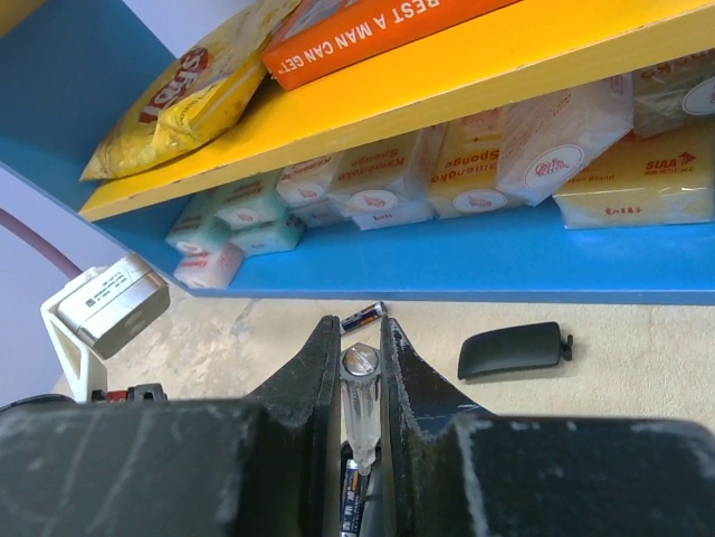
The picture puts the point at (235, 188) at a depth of 16.2 in.
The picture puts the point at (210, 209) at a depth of 16.4 in.
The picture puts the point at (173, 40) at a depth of 21.0 in.
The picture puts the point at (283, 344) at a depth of 13.9 in.
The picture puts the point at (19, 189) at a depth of 23.1 in.
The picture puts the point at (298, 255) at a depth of 15.4 in.
